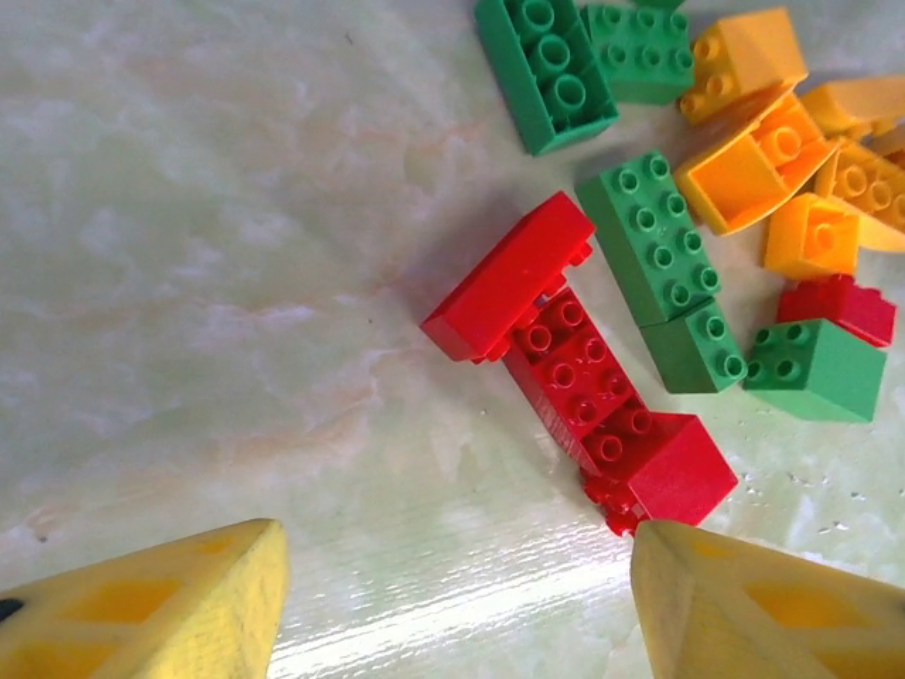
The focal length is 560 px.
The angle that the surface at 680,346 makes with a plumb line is 0 degrees.
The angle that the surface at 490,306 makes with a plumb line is 87 degrees.
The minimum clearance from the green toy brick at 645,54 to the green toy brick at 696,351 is 9.0 centimetres.
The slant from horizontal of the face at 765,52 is 1 degree.
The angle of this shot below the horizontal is 72 degrees.
